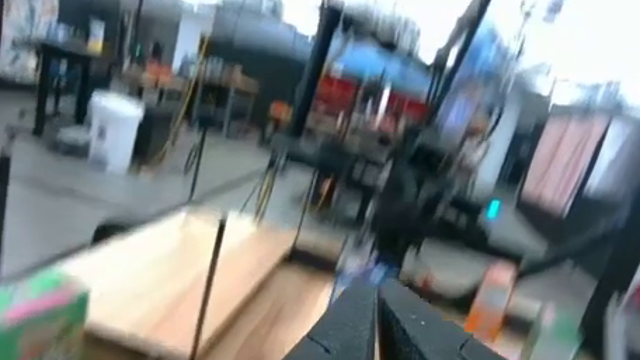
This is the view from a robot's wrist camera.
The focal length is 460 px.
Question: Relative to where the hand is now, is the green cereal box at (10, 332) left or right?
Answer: Left.

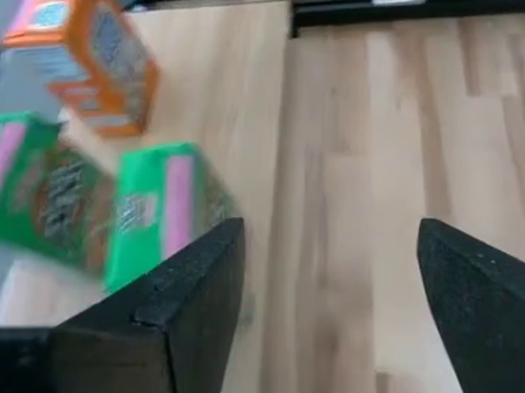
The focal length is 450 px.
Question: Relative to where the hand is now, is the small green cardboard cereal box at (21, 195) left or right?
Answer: Left.

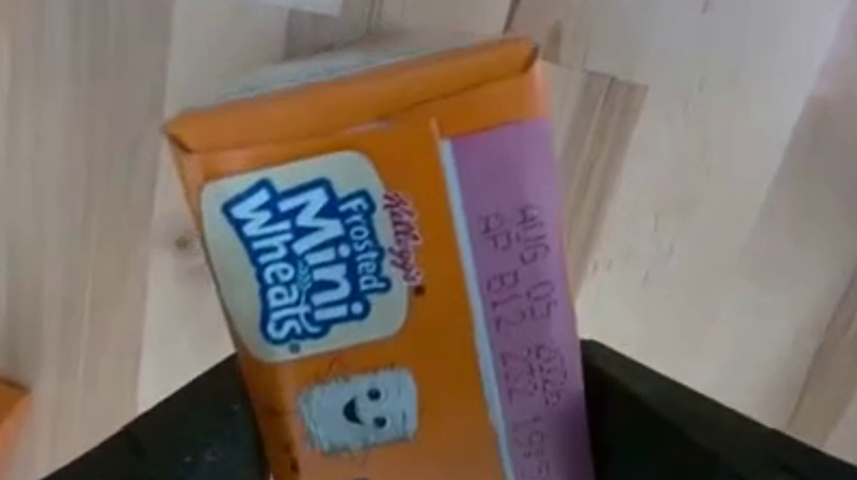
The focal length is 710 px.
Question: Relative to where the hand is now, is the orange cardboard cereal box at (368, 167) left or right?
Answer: Left.

